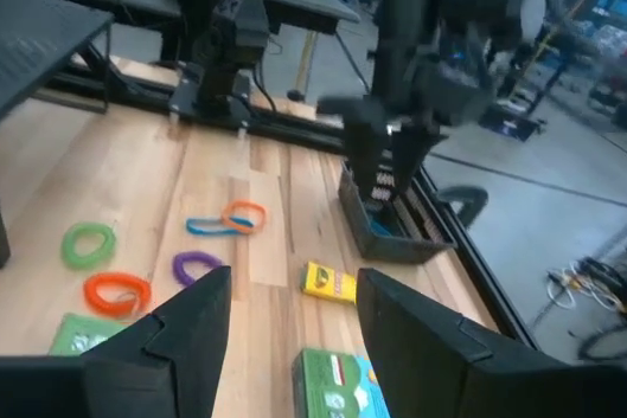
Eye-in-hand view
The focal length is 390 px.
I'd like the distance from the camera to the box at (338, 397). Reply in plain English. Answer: The box at (338, 397) sits about 29.0 cm away.
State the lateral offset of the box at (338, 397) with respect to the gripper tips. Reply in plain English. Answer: My estimate is 4.4 cm right.
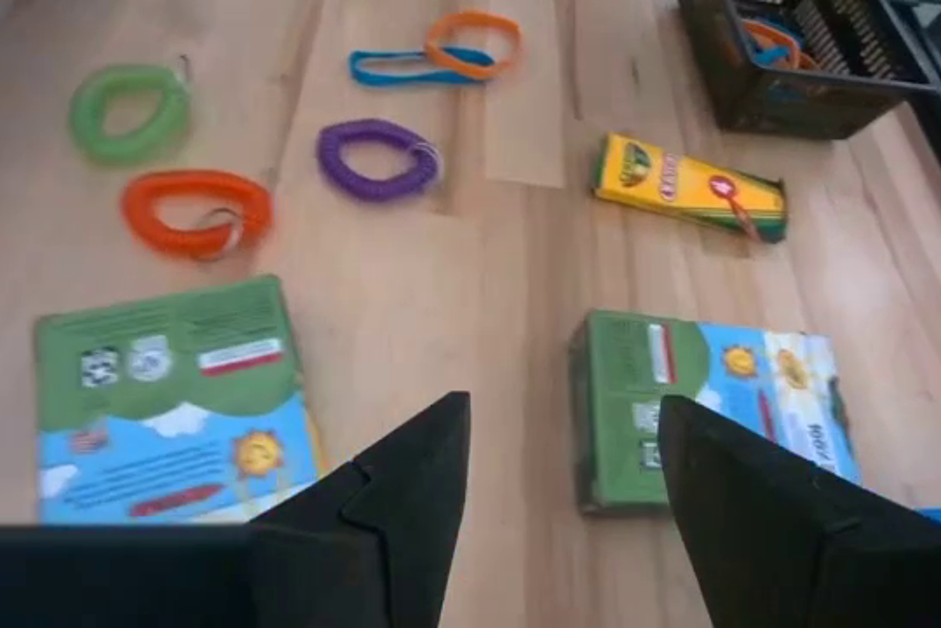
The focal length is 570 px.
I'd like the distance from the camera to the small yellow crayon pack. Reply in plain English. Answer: The small yellow crayon pack sits about 28.0 cm away.
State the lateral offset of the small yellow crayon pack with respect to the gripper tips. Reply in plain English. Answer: My estimate is 5.8 cm right.
